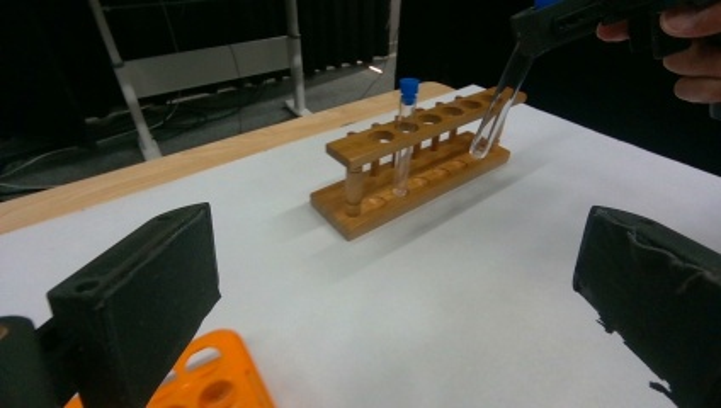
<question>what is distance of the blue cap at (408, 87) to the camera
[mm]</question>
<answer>It's 314 mm away.</answer>
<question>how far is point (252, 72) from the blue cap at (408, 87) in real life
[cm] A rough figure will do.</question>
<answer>Around 165 cm.</answer>
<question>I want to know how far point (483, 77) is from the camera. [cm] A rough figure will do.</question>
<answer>125 cm or so.</answer>
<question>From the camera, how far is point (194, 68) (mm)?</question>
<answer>Its depth is about 1605 mm.</answer>
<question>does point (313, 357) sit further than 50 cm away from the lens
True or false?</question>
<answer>false</answer>
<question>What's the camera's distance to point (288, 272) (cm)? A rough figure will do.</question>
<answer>Approximately 31 cm.</answer>
